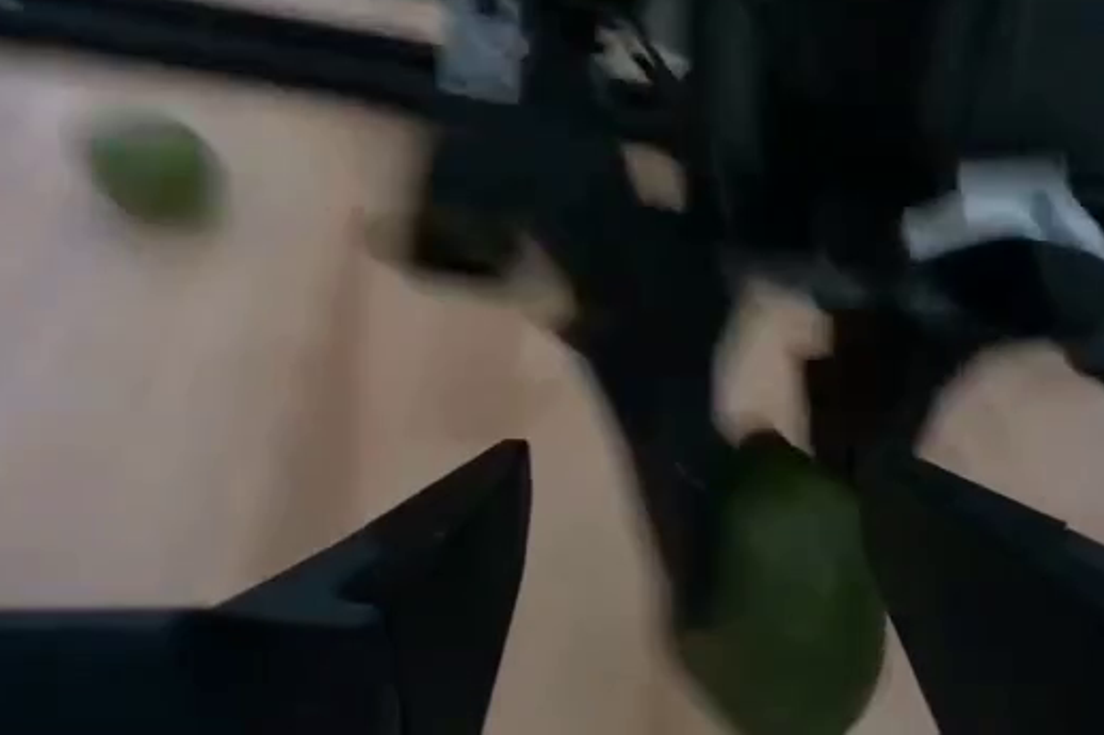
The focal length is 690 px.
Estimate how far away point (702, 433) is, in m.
0.147
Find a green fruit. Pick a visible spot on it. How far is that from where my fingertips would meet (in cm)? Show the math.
Where the fingertips would meet: at (706, 478), depth ≈ 11.0 cm
Green fruit: at (152, 158), depth ≈ 31.7 cm
Ahead = object depth − fingertip depth = 31.7 − 11.0 = 20.7 cm
Right of the fingertips ≈ -23.8 cm
Down from the fingertips ≈ -11.2 cm
Total distance = √(ahead² + right² + down²) = √(20.7² + (-23.8)² + (-11.2)²) = 33.5 cm
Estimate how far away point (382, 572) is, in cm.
6.5
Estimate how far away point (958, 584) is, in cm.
7.9
